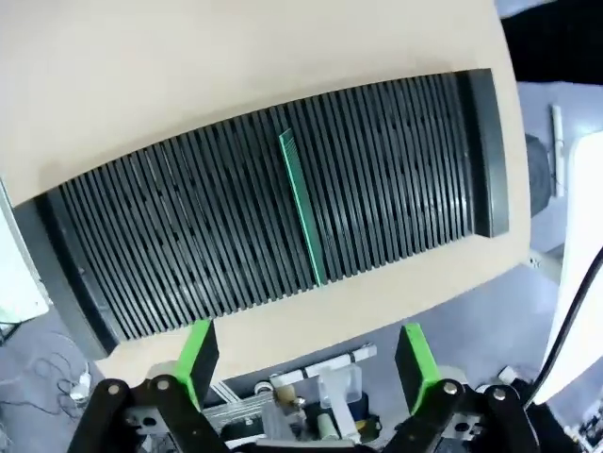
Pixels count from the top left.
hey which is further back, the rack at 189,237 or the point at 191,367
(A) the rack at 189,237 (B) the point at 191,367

(A) the rack at 189,237

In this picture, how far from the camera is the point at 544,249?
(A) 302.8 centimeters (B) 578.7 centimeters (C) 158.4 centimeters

(C) 158.4 centimeters

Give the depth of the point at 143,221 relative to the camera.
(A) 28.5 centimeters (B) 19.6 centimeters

(A) 28.5 centimeters

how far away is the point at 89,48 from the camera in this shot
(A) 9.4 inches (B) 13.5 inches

(A) 9.4 inches

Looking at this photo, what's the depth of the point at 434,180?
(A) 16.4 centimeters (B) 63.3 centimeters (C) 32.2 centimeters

(C) 32.2 centimeters

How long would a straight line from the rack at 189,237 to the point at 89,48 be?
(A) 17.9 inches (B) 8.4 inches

(B) 8.4 inches

